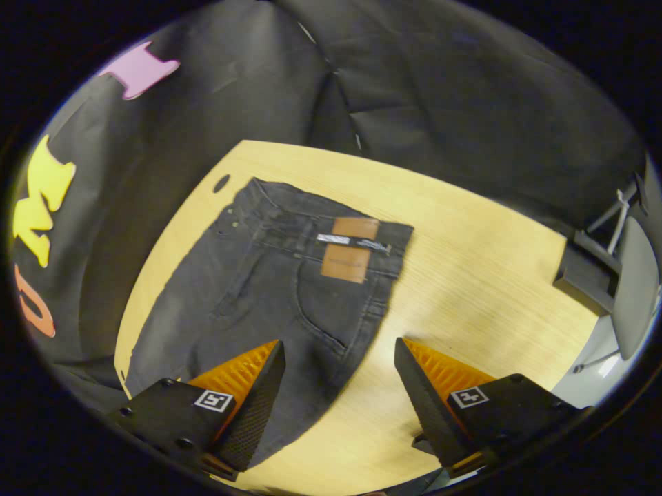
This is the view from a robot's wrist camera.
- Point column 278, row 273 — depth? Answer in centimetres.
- 23.6 centimetres
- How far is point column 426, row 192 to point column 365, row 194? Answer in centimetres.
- 6.6 centimetres
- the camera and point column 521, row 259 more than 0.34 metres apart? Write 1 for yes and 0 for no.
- 0
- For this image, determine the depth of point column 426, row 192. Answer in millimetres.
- 205 millimetres
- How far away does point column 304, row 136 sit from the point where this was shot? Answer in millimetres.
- 631 millimetres
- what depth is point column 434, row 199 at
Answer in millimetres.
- 199 millimetres
